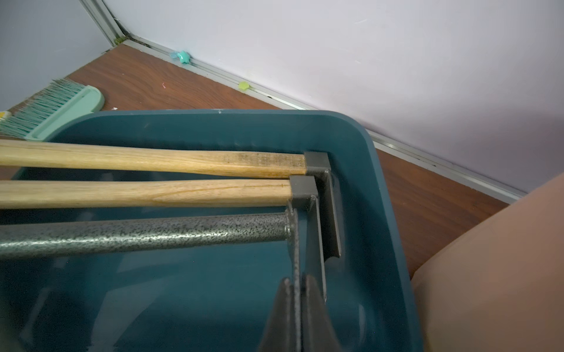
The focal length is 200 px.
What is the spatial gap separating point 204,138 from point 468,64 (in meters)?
0.304

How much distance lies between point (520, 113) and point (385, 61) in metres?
0.149

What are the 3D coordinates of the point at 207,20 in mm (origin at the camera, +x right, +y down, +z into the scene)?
(-141, -247, 332)

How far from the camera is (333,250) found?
0.175m

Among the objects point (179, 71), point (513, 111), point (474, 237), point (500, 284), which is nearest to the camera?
point (500, 284)

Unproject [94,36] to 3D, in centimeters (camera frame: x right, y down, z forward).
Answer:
(-43.9, -29.4, 44.0)

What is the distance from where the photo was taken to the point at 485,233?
4.65 inches

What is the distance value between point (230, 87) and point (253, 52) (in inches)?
3.40

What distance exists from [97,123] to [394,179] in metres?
0.380

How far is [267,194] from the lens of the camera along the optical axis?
21.0cm

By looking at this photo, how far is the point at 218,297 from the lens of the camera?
204mm

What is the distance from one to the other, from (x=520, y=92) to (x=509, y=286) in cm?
21.6

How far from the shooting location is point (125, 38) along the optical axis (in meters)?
0.480

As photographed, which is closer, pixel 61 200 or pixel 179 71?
pixel 61 200

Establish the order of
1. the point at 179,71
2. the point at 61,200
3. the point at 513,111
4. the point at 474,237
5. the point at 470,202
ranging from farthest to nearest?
the point at 179,71, the point at 470,202, the point at 513,111, the point at 61,200, the point at 474,237

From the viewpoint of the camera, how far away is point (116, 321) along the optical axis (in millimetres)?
195

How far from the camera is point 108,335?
19.0cm

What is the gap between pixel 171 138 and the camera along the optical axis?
25.5 cm

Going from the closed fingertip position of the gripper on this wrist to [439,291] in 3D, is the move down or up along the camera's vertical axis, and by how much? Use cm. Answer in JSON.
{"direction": "down", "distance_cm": 2.1}

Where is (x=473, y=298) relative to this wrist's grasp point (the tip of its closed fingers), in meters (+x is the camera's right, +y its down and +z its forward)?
(0.090, 0.008, 0.008)

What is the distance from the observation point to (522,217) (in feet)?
0.313

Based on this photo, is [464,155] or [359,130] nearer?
[359,130]

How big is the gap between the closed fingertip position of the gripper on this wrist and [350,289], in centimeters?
13.2

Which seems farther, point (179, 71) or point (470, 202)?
point (179, 71)

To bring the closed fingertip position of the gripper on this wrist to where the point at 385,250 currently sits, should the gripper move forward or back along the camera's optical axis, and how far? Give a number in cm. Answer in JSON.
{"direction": "forward", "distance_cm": 7.8}

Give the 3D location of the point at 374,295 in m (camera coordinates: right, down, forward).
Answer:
(0.078, 0.103, 0.185)

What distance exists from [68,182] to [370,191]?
0.296 metres
